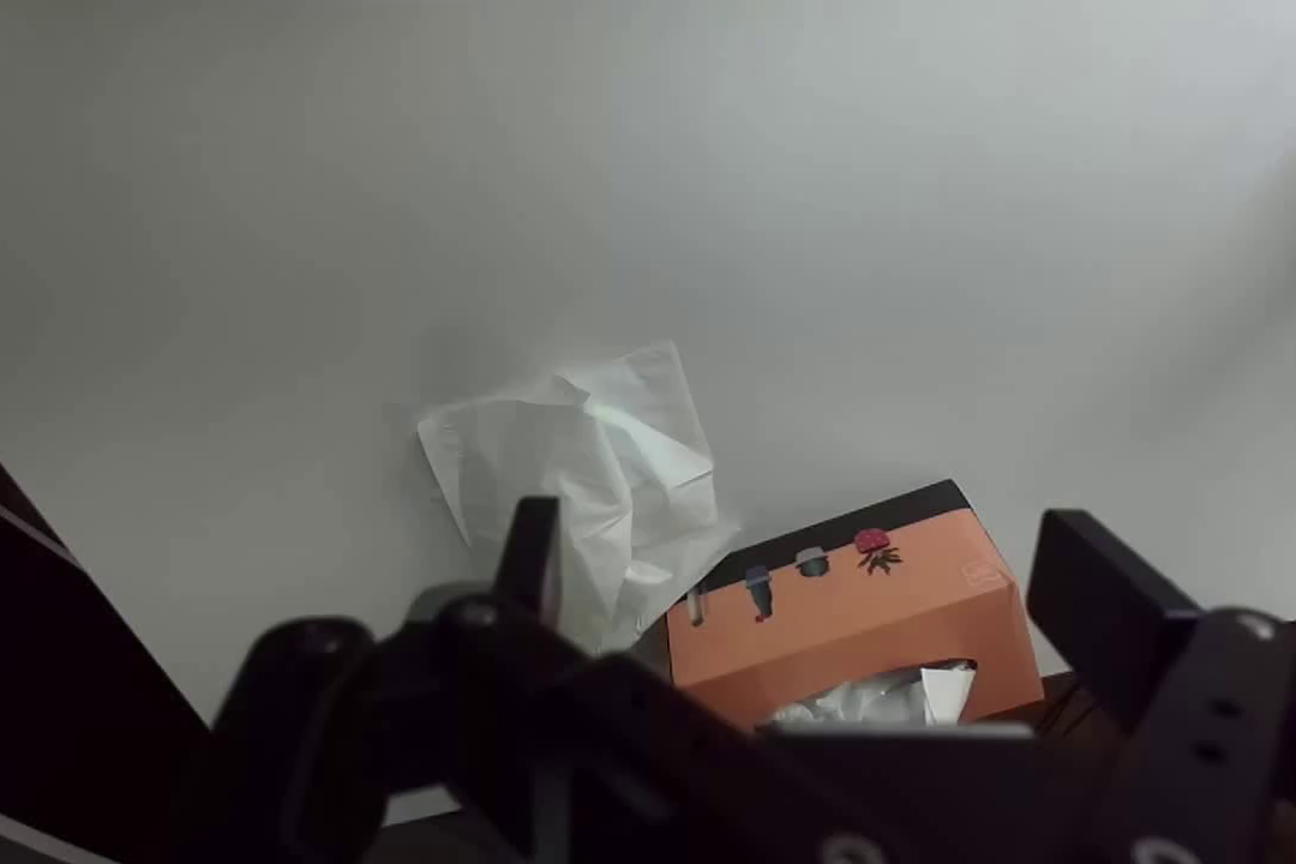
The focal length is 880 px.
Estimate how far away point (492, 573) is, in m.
0.673
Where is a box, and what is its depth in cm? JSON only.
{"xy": [835, 589], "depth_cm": 61.3}
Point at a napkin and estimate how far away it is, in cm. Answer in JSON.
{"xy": [621, 481], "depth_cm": 60.4}
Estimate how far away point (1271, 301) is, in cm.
60.9
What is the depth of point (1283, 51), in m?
0.525
